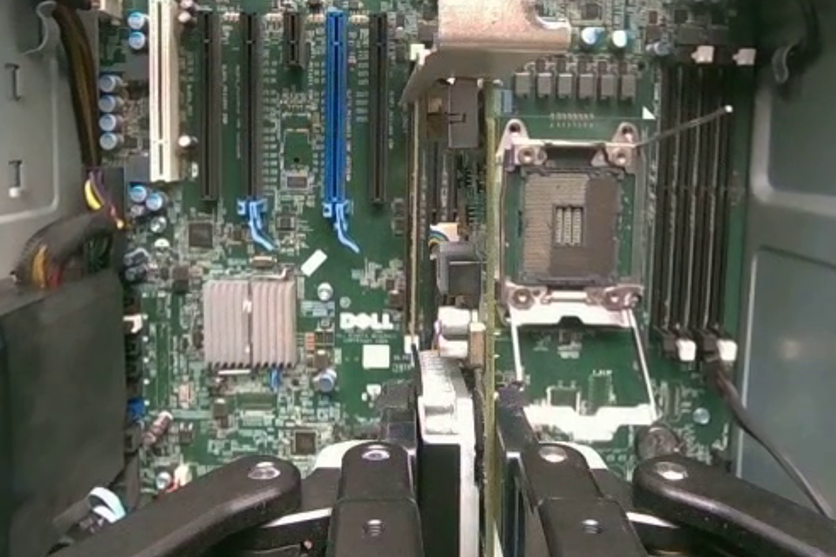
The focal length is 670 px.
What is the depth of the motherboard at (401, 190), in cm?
33.2
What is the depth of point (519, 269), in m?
0.333
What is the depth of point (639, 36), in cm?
32.8
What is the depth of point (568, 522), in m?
0.088
